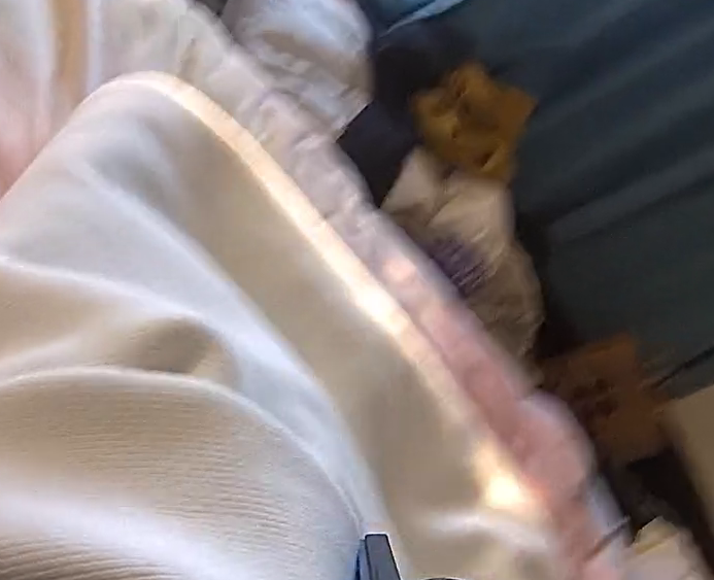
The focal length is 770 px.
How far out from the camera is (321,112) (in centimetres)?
111.5

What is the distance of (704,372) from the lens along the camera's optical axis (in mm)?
2203

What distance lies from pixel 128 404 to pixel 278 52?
105.3cm

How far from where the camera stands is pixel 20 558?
0.289ft

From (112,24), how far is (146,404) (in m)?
0.361

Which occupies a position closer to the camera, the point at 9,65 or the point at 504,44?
the point at 9,65

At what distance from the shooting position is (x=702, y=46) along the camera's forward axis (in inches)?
63.28

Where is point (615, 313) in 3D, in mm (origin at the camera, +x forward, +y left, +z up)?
(2054, -711, -56)

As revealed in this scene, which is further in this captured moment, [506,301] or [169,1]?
[506,301]

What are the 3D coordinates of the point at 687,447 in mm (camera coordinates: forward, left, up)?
(2113, -981, -448)

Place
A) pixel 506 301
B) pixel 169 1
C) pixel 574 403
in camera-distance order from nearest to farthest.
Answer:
pixel 169 1, pixel 506 301, pixel 574 403

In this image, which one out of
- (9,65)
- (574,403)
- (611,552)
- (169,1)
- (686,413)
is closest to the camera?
(9,65)

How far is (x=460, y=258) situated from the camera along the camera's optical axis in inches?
49.61

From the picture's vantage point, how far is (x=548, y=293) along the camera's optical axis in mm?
1984

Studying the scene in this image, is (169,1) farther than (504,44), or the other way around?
(504,44)

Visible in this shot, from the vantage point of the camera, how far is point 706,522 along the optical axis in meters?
1.780

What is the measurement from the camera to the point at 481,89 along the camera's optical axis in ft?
4.530

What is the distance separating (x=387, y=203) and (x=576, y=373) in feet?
2.978

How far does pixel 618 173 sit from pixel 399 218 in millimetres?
830

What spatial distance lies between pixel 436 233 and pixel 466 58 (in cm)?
40.7

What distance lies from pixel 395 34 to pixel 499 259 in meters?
0.434

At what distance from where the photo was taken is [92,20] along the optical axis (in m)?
0.386

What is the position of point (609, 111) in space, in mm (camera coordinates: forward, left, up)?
(1708, -584, 422)
